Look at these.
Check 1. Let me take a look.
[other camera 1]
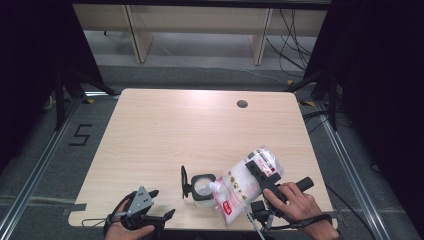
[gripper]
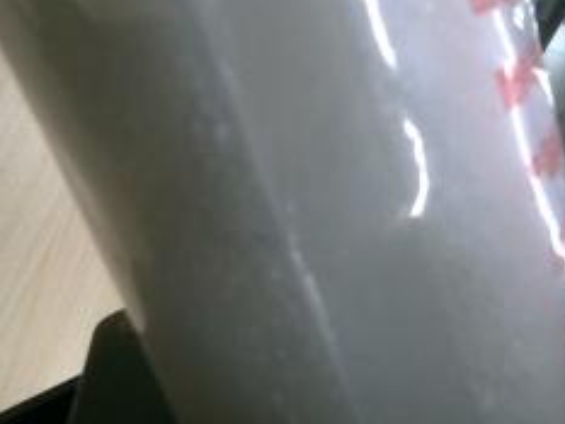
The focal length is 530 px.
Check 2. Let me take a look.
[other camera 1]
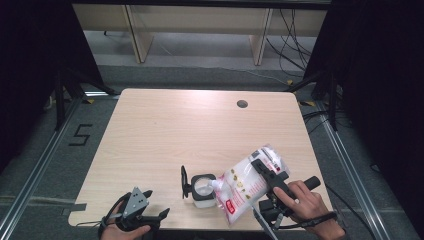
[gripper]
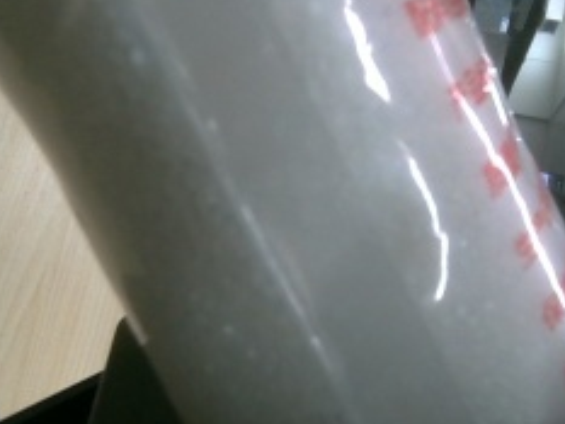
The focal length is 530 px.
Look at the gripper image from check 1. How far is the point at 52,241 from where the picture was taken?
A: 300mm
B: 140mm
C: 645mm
A
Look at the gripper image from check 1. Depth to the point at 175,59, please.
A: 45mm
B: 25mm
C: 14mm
A
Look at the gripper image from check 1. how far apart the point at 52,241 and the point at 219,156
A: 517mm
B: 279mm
B
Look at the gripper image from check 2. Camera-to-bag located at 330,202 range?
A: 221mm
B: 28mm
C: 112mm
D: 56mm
D
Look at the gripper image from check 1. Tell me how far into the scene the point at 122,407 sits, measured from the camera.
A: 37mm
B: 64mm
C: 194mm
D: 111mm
B
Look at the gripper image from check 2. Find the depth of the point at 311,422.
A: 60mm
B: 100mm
A
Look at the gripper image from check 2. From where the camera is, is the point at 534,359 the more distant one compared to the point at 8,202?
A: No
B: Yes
A
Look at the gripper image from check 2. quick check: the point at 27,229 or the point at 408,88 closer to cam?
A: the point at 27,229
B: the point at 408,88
B
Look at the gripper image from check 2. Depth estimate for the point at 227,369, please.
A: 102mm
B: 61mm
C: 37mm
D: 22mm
B
